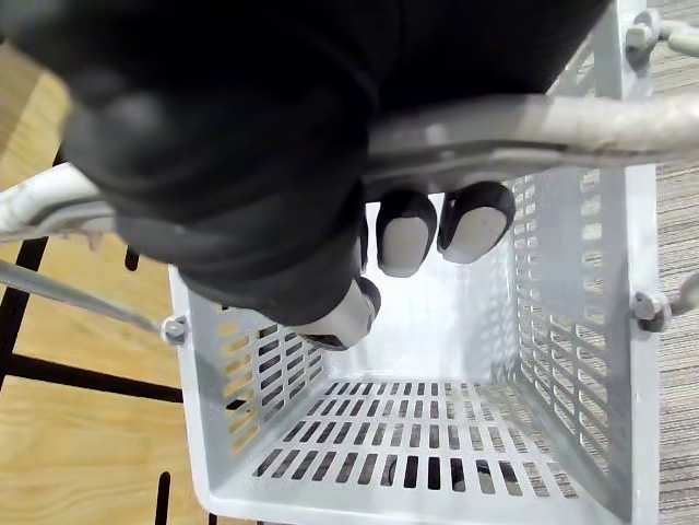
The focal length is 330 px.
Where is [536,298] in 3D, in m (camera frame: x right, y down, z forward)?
(0.171, 0.019, 0.289)

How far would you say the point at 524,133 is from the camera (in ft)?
0.21

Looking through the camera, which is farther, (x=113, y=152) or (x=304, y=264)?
(x=304, y=264)

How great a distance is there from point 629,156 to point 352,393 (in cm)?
34.3

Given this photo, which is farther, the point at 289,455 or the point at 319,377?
the point at 319,377

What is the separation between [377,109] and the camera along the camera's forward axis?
6.1 cm

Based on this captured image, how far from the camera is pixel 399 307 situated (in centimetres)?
38.8

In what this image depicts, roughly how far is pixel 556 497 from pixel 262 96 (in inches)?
10.61

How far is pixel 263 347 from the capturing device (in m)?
0.31

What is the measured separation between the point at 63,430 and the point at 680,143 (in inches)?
15.01

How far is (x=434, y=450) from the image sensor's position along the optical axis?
0.865ft

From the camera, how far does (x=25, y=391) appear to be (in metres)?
0.24

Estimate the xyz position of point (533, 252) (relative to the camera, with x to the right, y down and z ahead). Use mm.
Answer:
(170, -21, 292)

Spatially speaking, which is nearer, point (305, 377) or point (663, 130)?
point (663, 130)

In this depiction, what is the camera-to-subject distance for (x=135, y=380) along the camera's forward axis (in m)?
0.34

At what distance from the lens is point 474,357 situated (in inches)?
14.45

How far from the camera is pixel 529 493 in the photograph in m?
0.21

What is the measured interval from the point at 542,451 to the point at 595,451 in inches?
1.75

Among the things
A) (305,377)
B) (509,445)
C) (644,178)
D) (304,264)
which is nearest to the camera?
(304,264)

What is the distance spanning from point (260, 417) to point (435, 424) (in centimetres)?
15.7

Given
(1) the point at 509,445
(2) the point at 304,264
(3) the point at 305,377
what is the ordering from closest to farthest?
(2) the point at 304,264 < (1) the point at 509,445 < (3) the point at 305,377

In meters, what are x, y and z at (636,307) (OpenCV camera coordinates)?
(0.149, 0.016, 0.165)

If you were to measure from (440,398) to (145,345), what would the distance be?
0.32m
